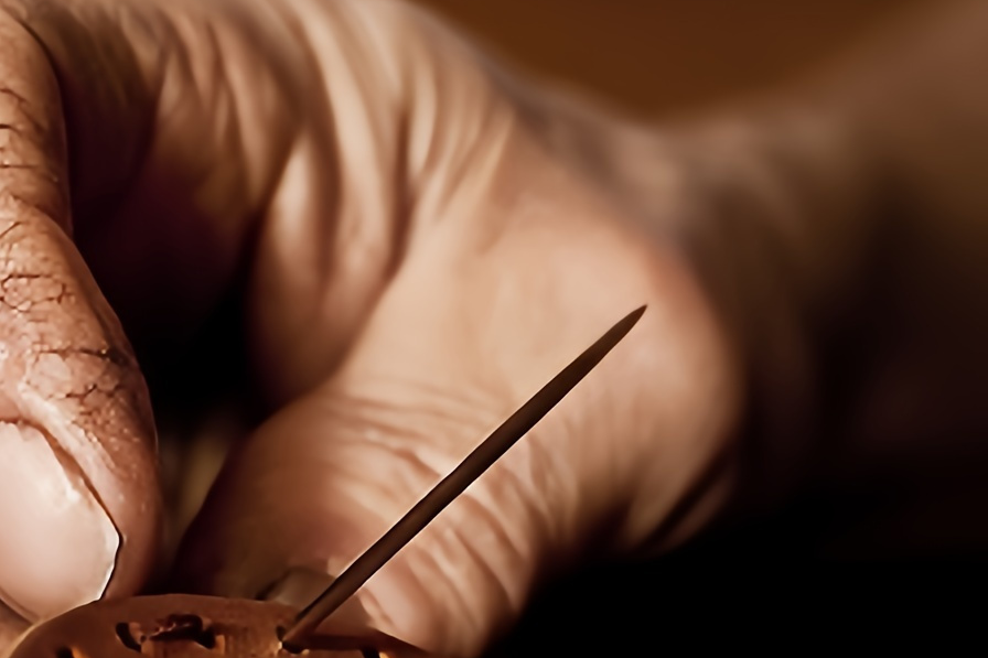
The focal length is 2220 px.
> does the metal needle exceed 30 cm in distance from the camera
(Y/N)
N.
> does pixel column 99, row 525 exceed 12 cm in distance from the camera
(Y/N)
Y.
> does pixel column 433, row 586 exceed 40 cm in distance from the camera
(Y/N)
N.
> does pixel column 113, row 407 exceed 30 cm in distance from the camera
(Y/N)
N.
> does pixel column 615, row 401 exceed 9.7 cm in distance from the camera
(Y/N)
Y.
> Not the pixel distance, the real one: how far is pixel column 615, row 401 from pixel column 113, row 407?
7 cm.
